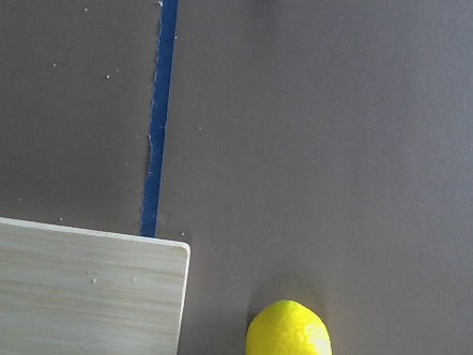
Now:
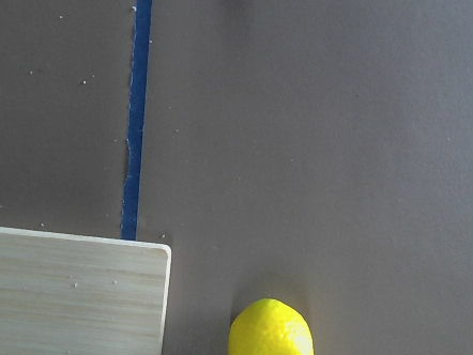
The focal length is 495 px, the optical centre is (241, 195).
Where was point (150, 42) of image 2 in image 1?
[175, 38]
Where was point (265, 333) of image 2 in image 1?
[285, 335]
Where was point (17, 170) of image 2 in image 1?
[37, 163]
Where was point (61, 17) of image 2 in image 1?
[86, 10]
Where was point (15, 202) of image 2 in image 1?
[34, 196]
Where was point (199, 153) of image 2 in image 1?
[221, 151]
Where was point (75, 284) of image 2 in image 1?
[93, 280]
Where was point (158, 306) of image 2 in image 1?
[177, 304]
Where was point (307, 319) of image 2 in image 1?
[325, 321]
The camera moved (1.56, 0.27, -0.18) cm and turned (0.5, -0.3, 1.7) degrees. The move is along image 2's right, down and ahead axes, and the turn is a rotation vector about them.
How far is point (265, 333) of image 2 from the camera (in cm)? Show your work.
In image 1: (285, 335)
Lens distortion: small
With the camera's turn undone = (285, 335) rotated by (-0.5, 0.3, -1.7) degrees = (292, 338)
Shift in x = 292 - 265 = 27 px
Pixels from centre = 292 - 241 = 51 px
Depth = (focal length × move right - pixels from centre × move ahead) / shift = (495 × 1.56 - 51 × (-0.18)) / 27 = (772.2 - (-9.18)) / 27 = 781.38 / 27 = 28.9 cm
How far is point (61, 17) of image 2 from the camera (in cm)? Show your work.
In image 1: (86, 10)
Lens distortion: small
With the camera's turn undone = (86, 10) rotated by (-0.5, 0.3, -1.7) degrees = (84, 20)
Shift in x = 84 - 61 = 23 px
Pixels from centre = 84 - 241 = -157 px
Depth = (focal length × move right - pixels from centre × move ahead) / shift = (495 × 1.56 - (-157) × (-0.18)) / 23 = (772.2 - 28.26) / 23 = 743.94 / 23 = 32.3 cm
